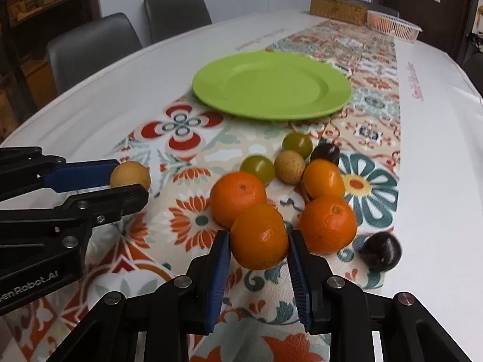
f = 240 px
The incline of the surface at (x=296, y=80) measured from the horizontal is 2 deg.
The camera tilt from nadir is 42 deg.
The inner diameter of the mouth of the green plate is 19cm.
